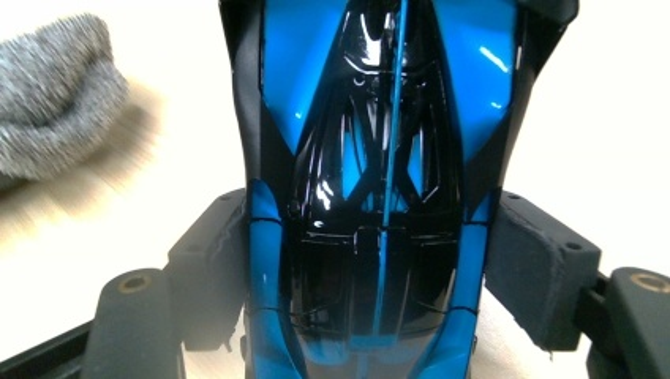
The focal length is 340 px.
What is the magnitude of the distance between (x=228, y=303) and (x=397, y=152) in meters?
0.050

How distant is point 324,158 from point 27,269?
0.207 metres

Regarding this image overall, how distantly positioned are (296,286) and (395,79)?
0.052 metres

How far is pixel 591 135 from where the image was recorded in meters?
0.150

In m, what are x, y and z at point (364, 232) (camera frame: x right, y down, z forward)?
(0.007, 0.010, 0.078)

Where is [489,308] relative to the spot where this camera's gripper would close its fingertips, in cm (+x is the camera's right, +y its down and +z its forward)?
(5.1, 4.0, 2.0)

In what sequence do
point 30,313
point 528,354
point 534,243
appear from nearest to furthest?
1. point 534,243
2. point 528,354
3. point 30,313

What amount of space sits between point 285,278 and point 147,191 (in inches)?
5.67

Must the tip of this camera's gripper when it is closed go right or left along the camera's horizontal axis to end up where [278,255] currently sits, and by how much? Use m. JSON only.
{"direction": "left", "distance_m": 0.022}

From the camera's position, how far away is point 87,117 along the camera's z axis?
163mm

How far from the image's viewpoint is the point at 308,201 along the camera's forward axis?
3.11 inches

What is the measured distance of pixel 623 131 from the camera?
148 mm

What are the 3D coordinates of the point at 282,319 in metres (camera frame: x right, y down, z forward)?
(-0.012, 0.031, 0.081)

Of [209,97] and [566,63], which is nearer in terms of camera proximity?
[566,63]

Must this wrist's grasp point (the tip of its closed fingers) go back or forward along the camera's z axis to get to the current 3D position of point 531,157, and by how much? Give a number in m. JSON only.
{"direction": "forward", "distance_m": 0.040}

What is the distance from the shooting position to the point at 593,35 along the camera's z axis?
16.7cm

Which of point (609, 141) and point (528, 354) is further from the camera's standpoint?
point (609, 141)

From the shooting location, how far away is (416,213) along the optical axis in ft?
0.256

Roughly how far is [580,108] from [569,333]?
0.421ft

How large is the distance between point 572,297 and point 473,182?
0.097 ft

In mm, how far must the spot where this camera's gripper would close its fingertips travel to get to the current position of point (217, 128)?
119

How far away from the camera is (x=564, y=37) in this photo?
17.0 centimetres

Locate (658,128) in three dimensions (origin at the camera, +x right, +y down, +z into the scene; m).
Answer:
(0.138, -0.026, 0.146)

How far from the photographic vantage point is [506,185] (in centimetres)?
15.0

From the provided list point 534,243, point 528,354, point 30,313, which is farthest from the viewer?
point 30,313

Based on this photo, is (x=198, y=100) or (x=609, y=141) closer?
(x=609, y=141)

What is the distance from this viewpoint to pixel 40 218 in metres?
0.200
